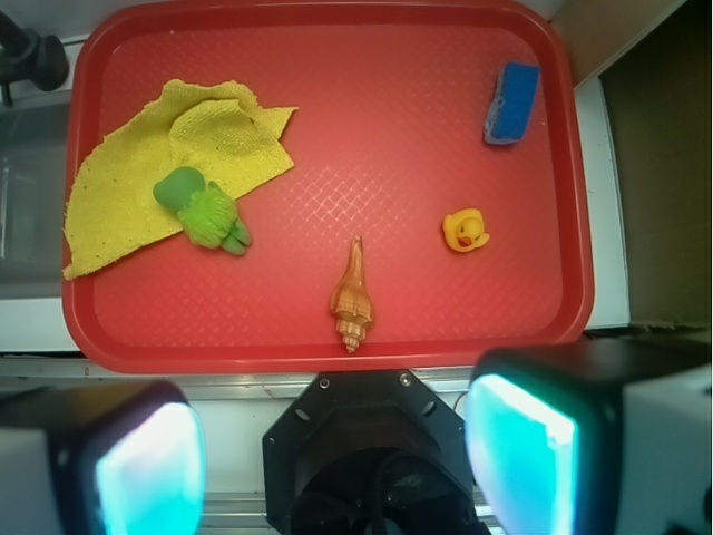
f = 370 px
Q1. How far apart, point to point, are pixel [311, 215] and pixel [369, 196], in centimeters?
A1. 4.8 centimetres

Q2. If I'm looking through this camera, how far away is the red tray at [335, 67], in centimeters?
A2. 29.8 centimetres

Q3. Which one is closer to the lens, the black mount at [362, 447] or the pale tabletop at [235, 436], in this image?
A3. The black mount

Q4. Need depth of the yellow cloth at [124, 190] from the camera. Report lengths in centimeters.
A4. 28.0 centimetres

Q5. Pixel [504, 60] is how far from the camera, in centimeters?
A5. 30.7 centimetres

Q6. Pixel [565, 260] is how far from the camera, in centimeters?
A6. 29.6 centimetres

